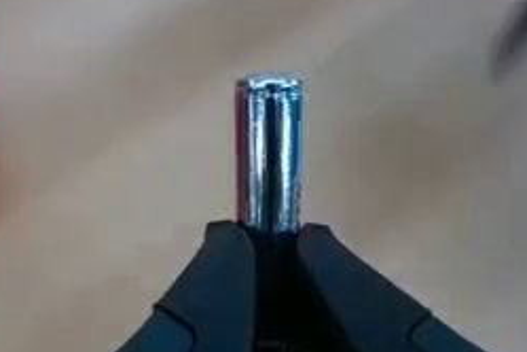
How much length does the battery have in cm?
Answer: roughly 2 cm
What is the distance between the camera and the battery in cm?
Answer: roughly 10 cm
